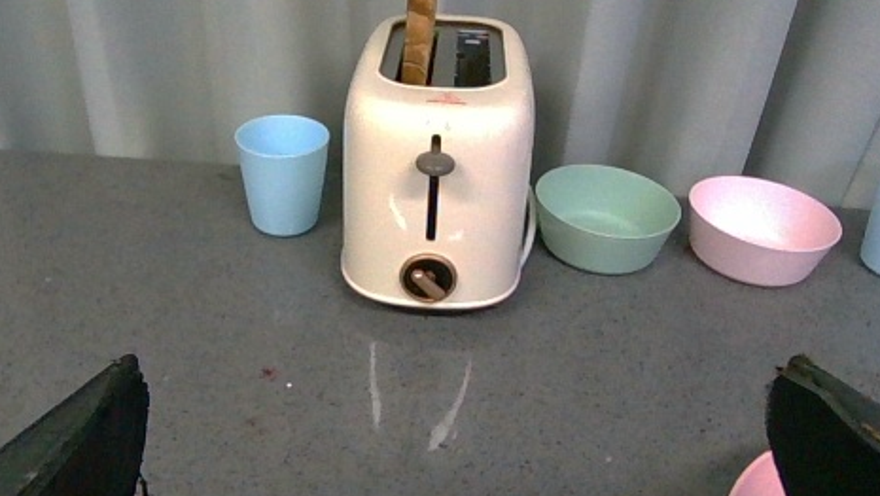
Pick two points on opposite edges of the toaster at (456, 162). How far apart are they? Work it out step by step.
True size ≈ 12.3 cm
Edge pixels: (342, 161), (530, 164)
Size in pixels = sqrt((530 - 342)^2 + (164 - 161)^2) = 188 px
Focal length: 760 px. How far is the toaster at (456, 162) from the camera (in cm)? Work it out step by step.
Distance from the camera = focal length * true size / size in pixels = 760 * 12.3 / 188 = 49.7 cm
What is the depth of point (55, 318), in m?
0.542
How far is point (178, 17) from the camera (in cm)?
70.4
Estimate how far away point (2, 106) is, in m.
0.754
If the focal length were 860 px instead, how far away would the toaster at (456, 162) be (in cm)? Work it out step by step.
Distance from the camera = focal length * true size / size in pixels = 860 * 12.3 / 188 = 56.3 cm
